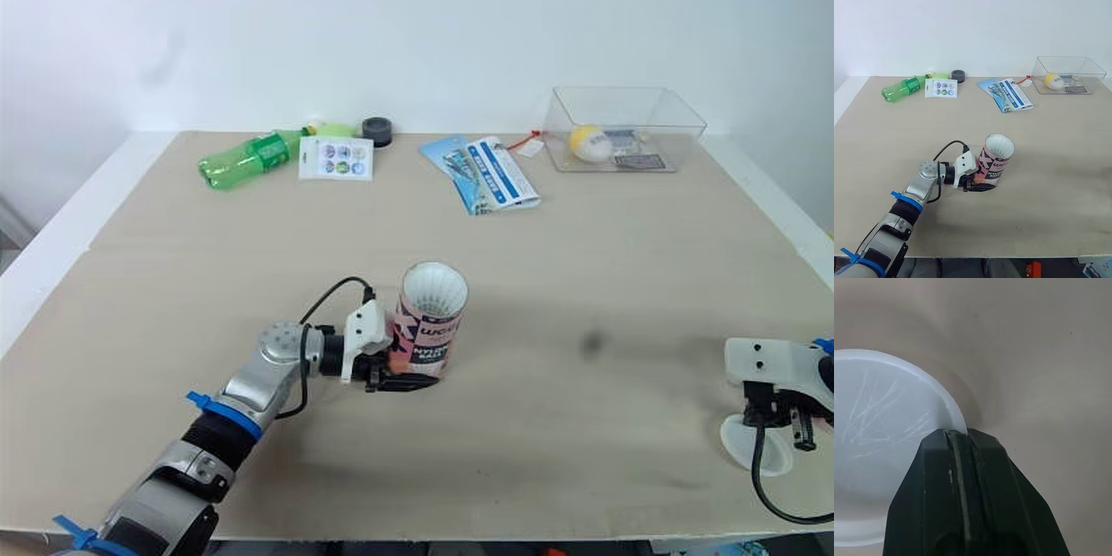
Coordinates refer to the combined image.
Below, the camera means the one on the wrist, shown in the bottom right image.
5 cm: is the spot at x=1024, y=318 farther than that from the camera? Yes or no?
yes
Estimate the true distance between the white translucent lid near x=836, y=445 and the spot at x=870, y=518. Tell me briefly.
Roughly 3.0 cm in a straight line.
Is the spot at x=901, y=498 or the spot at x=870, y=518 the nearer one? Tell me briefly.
The nearer one is the spot at x=901, y=498.
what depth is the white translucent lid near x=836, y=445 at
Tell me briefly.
The camera is 9.5 cm from the white translucent lid near x=836, y=445.
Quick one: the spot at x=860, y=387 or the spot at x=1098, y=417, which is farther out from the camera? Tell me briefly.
It's the spot at x=1098, y=417.
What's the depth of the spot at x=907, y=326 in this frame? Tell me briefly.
8.7 cm or so.
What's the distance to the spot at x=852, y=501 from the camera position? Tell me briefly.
Somewhere near 10.5 cm.
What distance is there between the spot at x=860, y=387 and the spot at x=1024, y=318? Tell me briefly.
5.3 cm or so.
